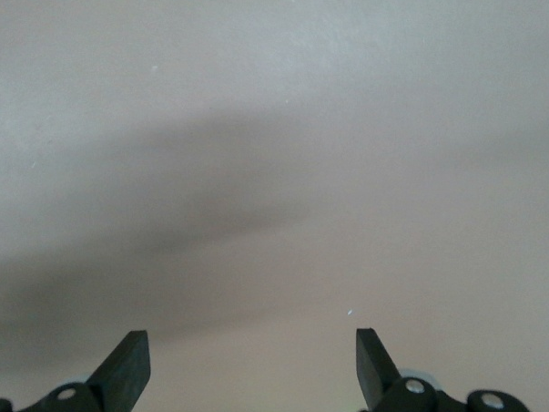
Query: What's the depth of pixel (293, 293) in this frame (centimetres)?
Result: 48.6 centimetres.
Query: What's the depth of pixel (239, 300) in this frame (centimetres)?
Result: 48.8 centimetres.
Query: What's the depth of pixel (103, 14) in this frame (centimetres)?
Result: 37.1 centimetres.
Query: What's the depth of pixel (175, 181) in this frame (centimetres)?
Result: 43.2 centimetres.
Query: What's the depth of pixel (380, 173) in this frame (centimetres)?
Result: 43.2 centimetres.
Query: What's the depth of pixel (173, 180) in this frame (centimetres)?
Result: 43.2 centimetres.
